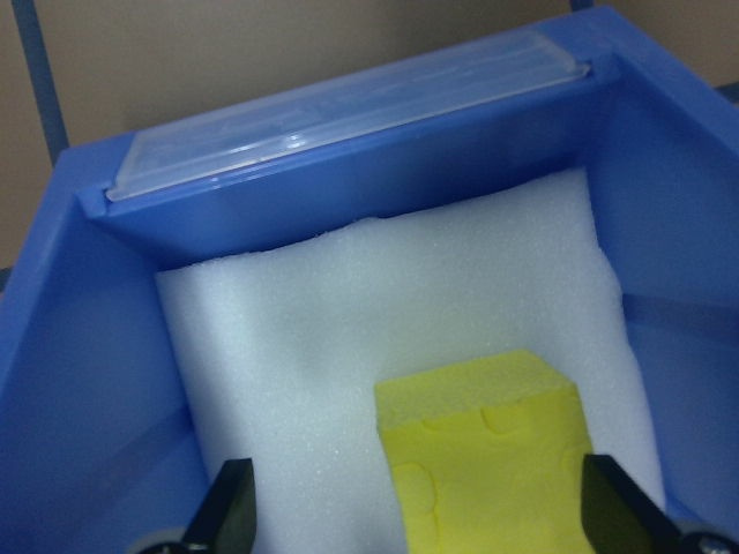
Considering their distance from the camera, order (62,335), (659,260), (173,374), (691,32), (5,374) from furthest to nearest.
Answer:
(691,32) > (173,374) > (659,260) > (62,335) > (5,374)

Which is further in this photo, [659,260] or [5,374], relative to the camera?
[659,260]

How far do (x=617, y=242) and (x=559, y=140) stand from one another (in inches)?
1.70

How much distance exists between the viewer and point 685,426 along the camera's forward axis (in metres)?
0.180

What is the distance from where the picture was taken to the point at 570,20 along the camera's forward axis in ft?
0.602

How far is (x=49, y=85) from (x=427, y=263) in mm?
188

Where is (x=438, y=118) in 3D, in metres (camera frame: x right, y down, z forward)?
(0.020, -0.050, 0.168)

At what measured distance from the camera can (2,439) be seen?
0.120 metres

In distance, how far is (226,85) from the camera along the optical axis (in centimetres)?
23.6

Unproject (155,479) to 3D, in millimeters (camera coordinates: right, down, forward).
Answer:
(-72, 66, 175)

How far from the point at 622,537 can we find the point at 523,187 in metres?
0.126

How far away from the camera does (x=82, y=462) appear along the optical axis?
0.469 feet

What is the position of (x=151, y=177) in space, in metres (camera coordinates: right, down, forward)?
(-0.072, -0.033, 0.174)

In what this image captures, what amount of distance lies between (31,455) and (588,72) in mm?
187

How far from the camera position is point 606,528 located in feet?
0.411

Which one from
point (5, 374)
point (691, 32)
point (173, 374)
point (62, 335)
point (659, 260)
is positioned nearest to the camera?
point (5, 374)

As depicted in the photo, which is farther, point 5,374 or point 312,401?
point 312,401

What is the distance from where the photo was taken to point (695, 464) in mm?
178

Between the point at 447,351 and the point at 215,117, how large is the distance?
0.403 ft

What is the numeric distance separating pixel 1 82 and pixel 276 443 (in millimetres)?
202

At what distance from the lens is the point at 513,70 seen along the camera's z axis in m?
0.175

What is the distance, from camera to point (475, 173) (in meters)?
0.196

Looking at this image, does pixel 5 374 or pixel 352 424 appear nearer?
pixel 5 374
